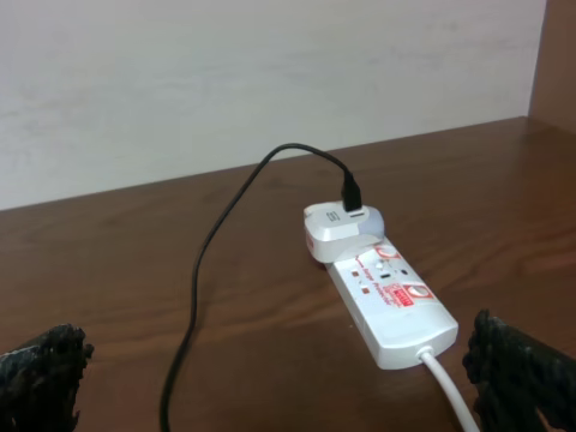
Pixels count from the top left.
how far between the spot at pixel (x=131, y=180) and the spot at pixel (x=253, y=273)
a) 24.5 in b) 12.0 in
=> b) 12.0 in
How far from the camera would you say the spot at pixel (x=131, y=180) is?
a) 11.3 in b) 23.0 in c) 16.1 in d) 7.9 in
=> b) 23.0 in
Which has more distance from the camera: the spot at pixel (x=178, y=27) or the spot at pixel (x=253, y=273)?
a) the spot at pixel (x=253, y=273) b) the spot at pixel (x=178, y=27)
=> b) the spot at pixel (x=178, y=27)
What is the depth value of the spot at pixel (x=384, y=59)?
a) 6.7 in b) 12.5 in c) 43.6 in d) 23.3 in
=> d) 23.3 in
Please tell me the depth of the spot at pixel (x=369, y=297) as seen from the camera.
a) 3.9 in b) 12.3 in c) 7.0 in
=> b) 12.3 in
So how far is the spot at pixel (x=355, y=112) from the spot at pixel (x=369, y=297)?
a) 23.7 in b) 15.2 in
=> b) 15.2 in
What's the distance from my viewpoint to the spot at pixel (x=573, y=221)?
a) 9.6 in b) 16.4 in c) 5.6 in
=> b) 16.4 in
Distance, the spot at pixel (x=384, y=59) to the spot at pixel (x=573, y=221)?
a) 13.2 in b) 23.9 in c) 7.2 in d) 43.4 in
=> a) 13.2 in
